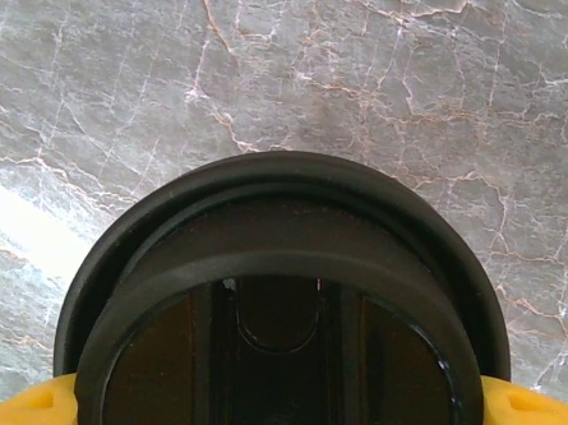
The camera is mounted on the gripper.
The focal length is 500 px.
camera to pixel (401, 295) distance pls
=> 6.2 centimetres
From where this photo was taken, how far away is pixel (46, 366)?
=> 18.4 centimetres
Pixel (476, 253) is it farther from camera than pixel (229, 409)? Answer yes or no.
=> yes
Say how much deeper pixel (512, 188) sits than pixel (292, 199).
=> 9.3 centimetres
